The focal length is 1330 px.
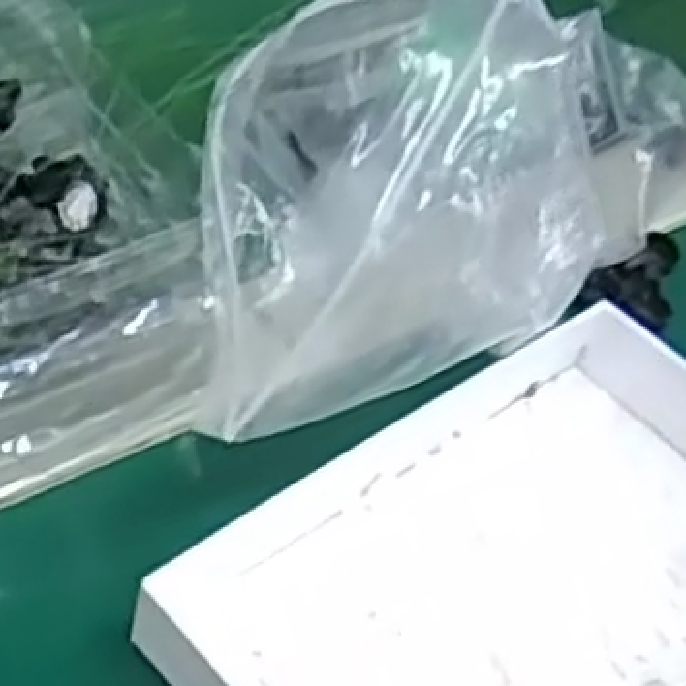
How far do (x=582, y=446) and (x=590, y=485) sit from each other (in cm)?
1.4

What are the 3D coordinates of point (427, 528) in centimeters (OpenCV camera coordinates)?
(2.3, 5.0, 36.0)

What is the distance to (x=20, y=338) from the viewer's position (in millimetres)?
327

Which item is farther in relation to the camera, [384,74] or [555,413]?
[555,413]

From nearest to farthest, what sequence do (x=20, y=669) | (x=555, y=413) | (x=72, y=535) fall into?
(x=20, y=669)
(x=72, y=535)
(x=555, y=413)

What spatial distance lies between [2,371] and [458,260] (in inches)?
4.45

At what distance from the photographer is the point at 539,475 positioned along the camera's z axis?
0.39 metres

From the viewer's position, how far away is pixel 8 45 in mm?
395

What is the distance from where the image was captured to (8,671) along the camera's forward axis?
1.006 ft

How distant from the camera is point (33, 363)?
0.33 meters

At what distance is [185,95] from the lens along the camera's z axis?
0.36m

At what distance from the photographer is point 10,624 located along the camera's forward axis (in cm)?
31.6

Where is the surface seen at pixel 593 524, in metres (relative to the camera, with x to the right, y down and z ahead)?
(0.071, 0.052, 0.381)

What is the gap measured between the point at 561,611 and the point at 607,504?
44mm

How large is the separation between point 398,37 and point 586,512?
0.14 m

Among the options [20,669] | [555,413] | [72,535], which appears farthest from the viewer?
[555,413]

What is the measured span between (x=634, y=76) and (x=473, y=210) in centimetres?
16.9

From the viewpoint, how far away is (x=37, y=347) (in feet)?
1.07

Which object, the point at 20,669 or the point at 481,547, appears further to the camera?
the point at 481,547

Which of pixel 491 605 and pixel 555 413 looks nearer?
pixel 491 605

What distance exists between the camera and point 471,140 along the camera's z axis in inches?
12.80

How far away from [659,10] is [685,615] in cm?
39.7

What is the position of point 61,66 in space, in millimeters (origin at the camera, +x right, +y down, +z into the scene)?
(-82, -79, 392)
